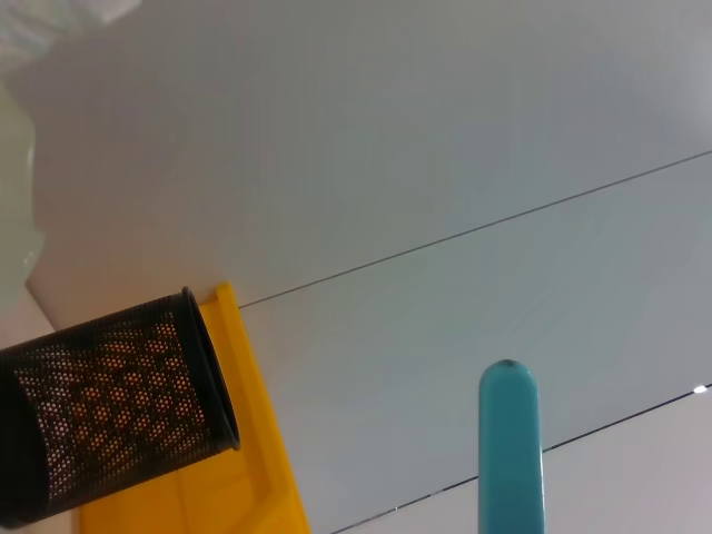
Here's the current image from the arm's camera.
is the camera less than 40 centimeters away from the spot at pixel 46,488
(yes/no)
yes
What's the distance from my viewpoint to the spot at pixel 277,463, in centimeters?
38.8 centimeters
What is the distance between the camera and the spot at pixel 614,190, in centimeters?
57.6 centimeters
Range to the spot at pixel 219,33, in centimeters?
37.8 centimeters
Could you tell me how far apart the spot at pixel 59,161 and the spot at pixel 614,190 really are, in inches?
17.0 inches
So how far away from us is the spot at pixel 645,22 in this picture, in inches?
18.6 inches
